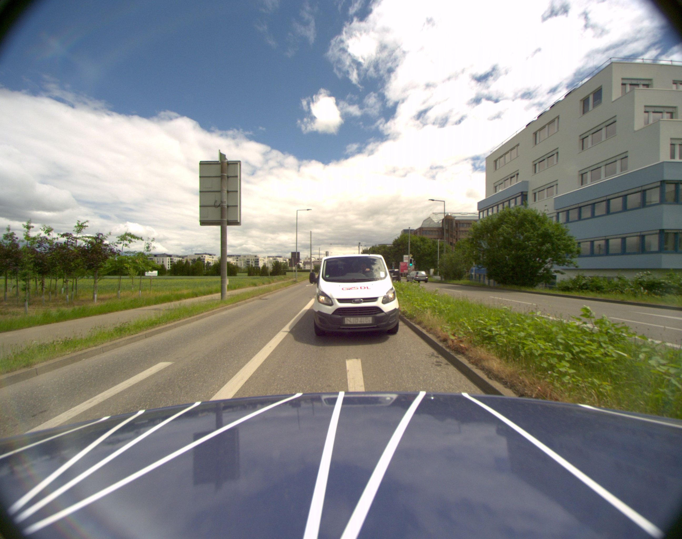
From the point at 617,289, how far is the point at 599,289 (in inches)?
78.7

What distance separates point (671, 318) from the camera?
757 cm

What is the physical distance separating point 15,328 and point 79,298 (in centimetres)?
1629

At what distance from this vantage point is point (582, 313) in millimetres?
8509

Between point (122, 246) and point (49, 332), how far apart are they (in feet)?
41.6

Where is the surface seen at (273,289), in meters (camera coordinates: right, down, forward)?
(-5.05, 1.29, 17.56)

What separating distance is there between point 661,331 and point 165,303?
908 inches

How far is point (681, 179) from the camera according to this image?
1782 centimetres

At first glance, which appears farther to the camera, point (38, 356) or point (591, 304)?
point (591, 304)

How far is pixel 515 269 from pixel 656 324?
11.9 metres

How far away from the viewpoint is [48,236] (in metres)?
18.9

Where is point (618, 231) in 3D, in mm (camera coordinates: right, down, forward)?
(23914, -3515, 20747)

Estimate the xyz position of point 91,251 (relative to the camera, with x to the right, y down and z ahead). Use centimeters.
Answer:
(-1684, -140, 1606)

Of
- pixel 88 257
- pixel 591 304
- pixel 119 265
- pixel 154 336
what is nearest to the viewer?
pixel 154 336

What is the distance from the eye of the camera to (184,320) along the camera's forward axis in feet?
24.7

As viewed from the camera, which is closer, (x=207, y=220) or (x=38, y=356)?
(x=38, y=356)

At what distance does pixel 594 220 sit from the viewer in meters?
22.7

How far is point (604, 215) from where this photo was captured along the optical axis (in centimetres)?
2202

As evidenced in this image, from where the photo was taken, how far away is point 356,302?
191 inches

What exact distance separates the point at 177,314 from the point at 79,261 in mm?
19318

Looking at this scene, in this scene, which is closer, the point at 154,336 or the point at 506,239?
the point at 154,336

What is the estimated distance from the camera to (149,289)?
2449 cm

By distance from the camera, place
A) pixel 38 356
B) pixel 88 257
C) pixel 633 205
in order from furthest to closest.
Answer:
pixel 633 205 > pixel 88 257 > pixel 38 356
